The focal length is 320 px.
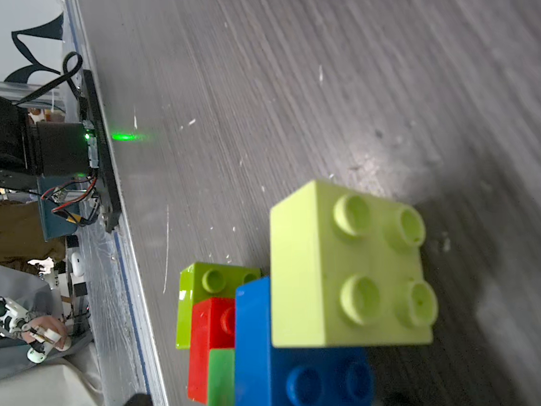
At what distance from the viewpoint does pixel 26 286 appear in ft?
2.626

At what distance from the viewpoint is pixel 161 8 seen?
215mm

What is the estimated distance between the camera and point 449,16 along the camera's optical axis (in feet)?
0.241

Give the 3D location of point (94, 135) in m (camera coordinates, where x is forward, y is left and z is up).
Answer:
(0.407, 0.216, 0.076)

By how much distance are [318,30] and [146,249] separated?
0.879 feet

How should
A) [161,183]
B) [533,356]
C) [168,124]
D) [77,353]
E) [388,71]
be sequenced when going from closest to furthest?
[533,356] < [388,71] < [168,124] < [161,183] < [77,353]

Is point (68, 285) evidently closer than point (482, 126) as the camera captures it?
No

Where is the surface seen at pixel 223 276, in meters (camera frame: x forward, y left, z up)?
(0.119, 0.017, -0.026)

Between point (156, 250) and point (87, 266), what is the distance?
1.621ft

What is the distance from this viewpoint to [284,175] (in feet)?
0.418

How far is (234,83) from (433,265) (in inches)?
4.40

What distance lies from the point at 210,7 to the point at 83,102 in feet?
1.159

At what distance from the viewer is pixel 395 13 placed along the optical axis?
84 millimetres

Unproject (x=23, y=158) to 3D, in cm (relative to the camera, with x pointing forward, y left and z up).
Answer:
(36.1, 27.0, 4.5)

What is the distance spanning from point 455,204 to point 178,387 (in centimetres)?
28.2

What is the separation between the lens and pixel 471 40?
0.070m

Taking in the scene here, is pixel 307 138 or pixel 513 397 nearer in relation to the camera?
pixel 513 397

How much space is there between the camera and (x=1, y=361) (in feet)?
2.358

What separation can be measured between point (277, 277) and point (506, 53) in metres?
0.063

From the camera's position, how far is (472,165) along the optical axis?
0.235ft

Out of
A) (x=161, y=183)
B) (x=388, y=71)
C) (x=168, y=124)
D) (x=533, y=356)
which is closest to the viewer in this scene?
(x=533, y=356)

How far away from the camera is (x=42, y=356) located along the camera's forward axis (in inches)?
26.92

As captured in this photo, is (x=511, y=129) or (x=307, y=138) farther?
(x=307, y=138)
